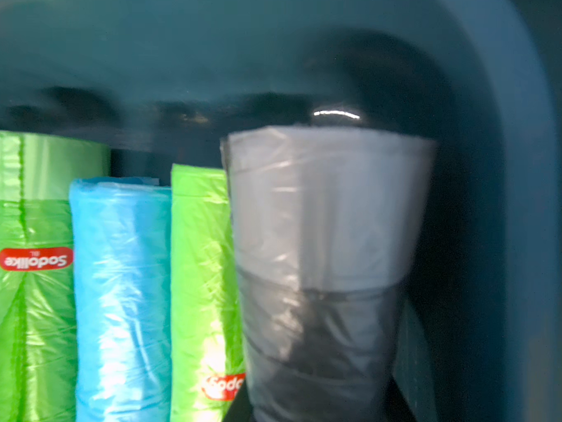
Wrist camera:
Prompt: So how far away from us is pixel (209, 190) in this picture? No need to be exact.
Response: Around 4 inches.

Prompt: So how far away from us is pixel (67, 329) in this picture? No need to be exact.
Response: Around 5 inches.

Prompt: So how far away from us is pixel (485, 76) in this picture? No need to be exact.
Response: Around 2 inches.

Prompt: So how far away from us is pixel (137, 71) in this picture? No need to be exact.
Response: Around 5 inches.

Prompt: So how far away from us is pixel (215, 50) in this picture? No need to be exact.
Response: Around 4 inches.

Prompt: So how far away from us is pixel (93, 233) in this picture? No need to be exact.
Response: Around 4 inches.

